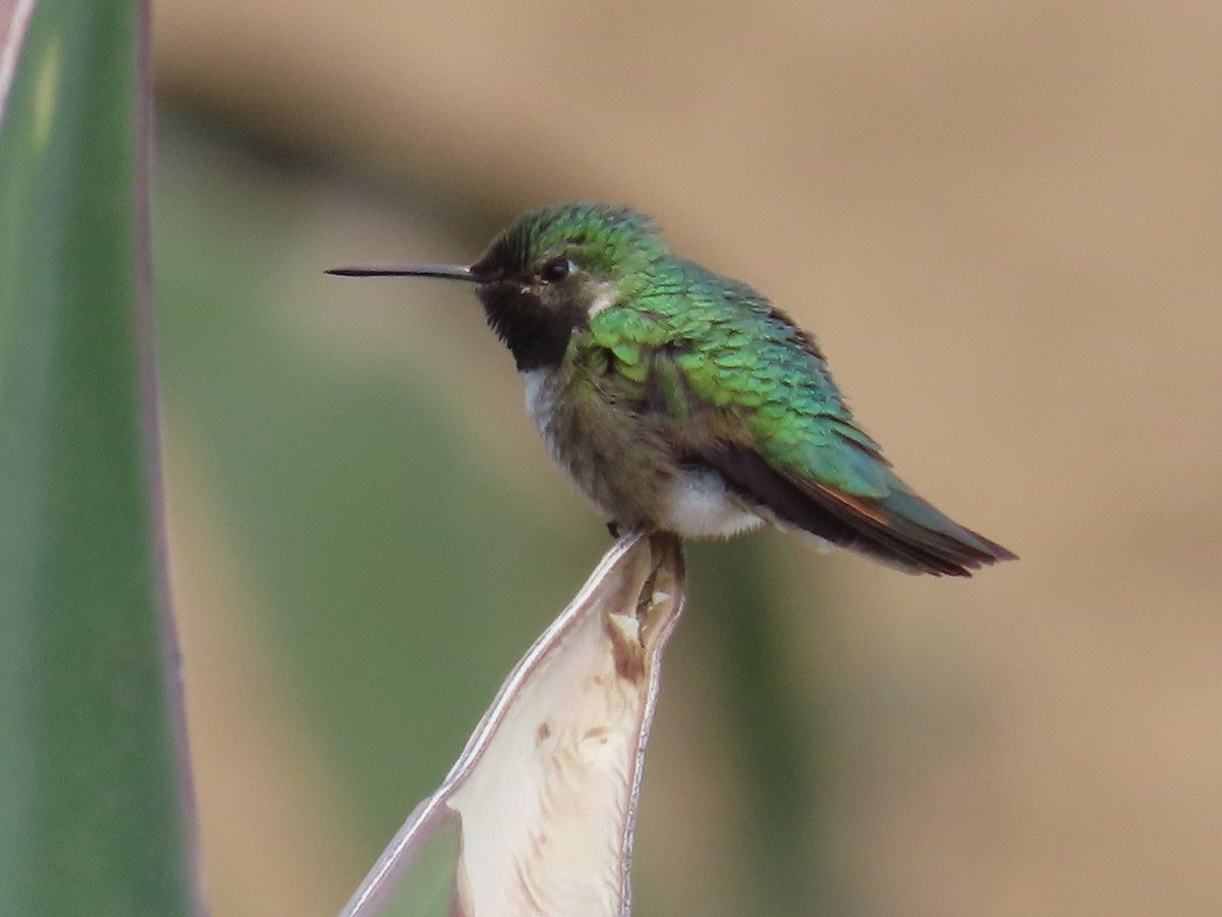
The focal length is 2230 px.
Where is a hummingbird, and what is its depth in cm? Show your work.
Location: (689, 393)
Endpoints: (328, 271), (967, 575)
Size in the image = sqrt((967 - 328)^2 + (575 - 271)^2) = 708 px
True size ≈ 8.5 cm
Distance from the camera = focal length * true size / size in the image = 2230 * 8.5 / 708 = 26.8 cm
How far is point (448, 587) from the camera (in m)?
0.269
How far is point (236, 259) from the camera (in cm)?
26.7
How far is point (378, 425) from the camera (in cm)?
26.0
